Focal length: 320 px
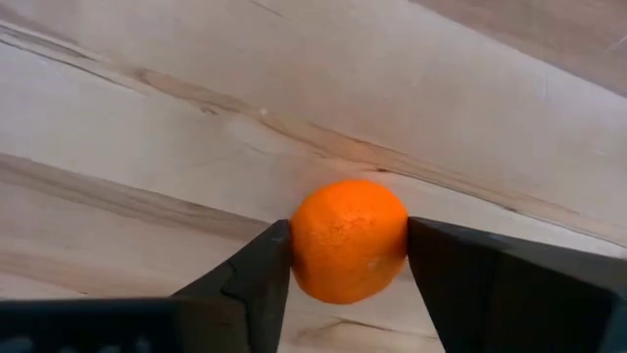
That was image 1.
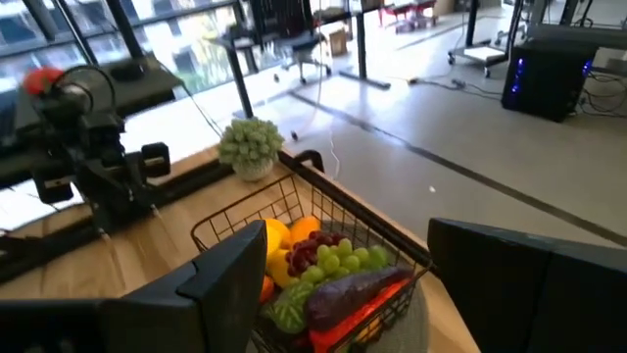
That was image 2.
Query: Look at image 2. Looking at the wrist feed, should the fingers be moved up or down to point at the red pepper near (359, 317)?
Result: down
